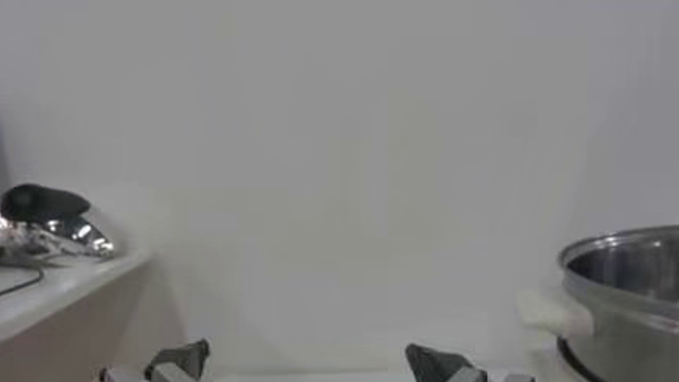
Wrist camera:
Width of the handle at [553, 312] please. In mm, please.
48 millimeters.

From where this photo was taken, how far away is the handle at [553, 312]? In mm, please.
376 millimeters.

